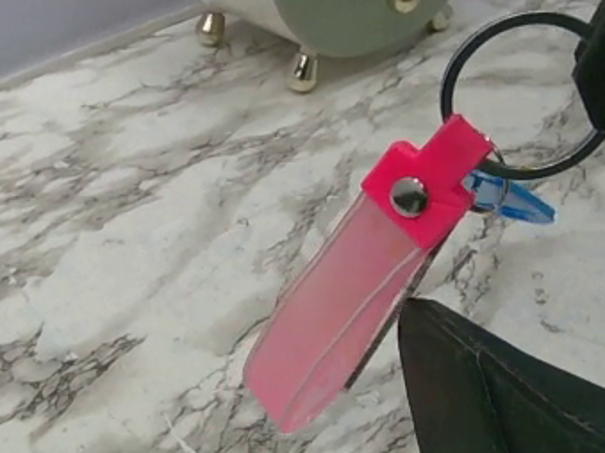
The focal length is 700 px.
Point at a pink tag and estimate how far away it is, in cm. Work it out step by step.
Location: (334, 312)
Edges: (265, 410), (469, 123)
Size in pixels = √((469 - 265)² + (410 - 123)²) = 352 px
Physical size ≈ 7.2 cm
Distance from the camera = focal length × physical size / size in pixels = 700 × 7.2 / 352 = 14.3 cm
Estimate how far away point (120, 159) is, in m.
0.49
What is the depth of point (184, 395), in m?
0.33
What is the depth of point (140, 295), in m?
0.38
